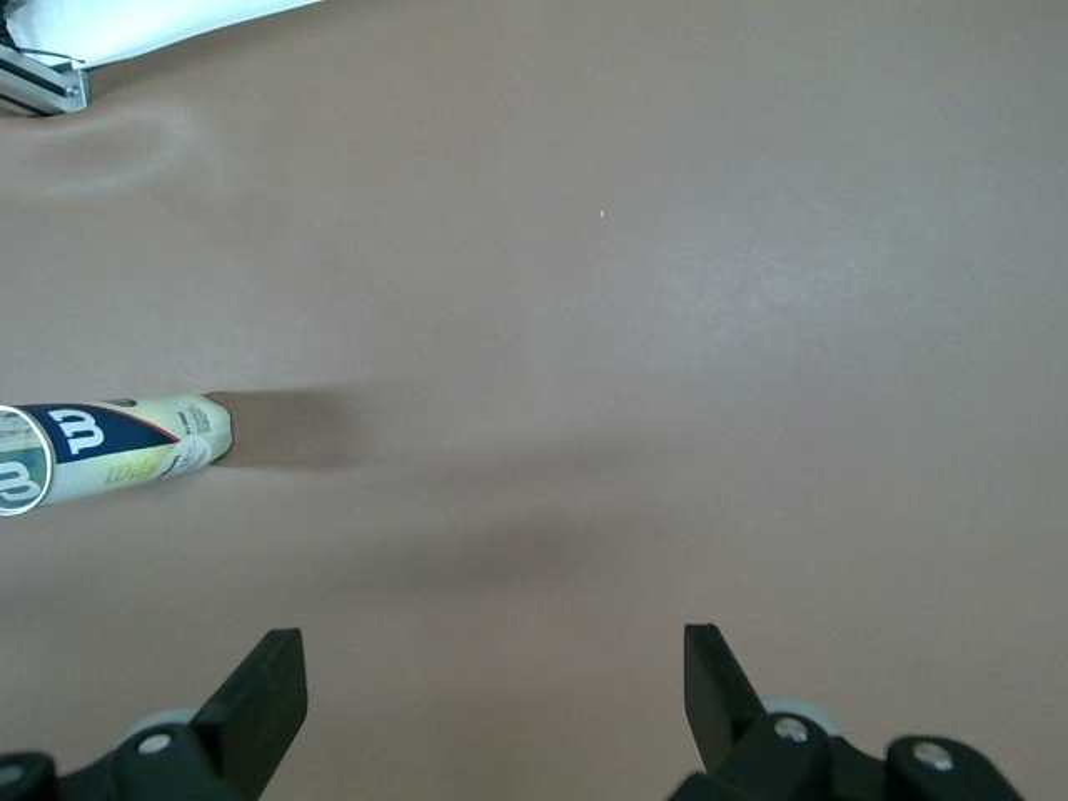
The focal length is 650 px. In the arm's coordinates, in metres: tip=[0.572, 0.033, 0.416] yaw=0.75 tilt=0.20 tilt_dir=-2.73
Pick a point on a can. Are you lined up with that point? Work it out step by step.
Can: at (64, 451)
Spot straight below the gripper: (610, 446)
Error right in the image ≈ -0.362 m
Error up in the image ≈ 0.016 m
Image right, in the arm's axes = (cos(yaw), sin(yaw)) = (cos(0.75), sin(0.75)) = (0.732, 0.682)
Image up, in the arm's axes = (-sin(yaw), cos(yaw)) = (-0.682, 0.732)
Move = error right * image right + error up * image up = -0.362 * (0.732, 0.682) + 0.016 * (-0.682, 0.732) = (-0.276, -0.235) m
Goal = tip + move = (0.572, 0.033) + (-0.276, -0.235) = (0.296, -0.202) m
Length of the move = sqrt((-0.276)^2 + (-0.235)^2) = 0.362 m
Lined up (within 0.02 m)? 0.362 >= 0.02, so no
